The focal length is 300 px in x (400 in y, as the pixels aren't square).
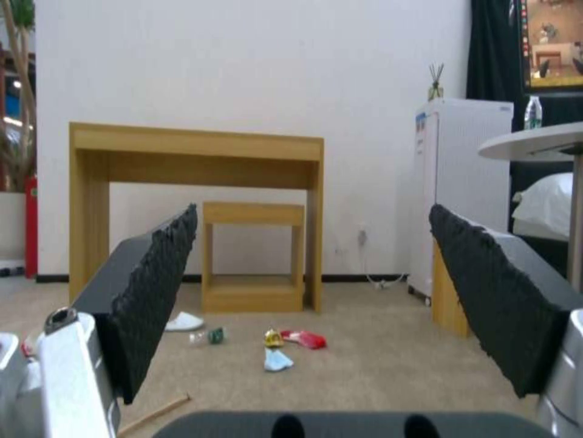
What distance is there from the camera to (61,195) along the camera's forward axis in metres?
2.045

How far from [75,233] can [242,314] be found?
3.015ft

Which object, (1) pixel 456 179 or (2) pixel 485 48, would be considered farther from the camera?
(2) pixel 485 48

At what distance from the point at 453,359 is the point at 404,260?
121.8 centimetres

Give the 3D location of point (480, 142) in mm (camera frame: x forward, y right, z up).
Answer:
(1837, 1200, 353)

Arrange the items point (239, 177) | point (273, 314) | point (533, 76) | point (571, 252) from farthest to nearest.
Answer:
point (239, 177) > point (273, 314) > point (571, 252) > point (533, 76)

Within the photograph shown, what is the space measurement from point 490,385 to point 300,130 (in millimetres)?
1689

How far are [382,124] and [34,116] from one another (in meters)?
2.737

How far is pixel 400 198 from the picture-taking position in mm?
2416

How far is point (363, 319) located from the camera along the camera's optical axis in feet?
5.425

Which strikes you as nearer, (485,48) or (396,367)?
(396,367)

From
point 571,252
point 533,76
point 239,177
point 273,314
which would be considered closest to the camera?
point 533,76

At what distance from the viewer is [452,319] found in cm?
153.3

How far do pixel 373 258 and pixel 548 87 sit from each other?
4.946 ft

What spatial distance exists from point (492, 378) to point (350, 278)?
1277mm

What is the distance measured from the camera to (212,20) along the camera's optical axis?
2166 mm

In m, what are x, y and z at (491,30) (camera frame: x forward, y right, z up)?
(2.461, 1.709, 1.185)

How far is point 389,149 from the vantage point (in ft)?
7.856

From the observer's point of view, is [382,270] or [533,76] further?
[382,270]

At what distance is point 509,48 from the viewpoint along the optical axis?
8.084 feet

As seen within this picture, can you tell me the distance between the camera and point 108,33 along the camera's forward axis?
6.781ft

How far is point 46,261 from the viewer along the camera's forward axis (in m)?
2.035

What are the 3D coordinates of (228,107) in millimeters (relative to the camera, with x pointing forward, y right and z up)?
(2201, -463, 618)
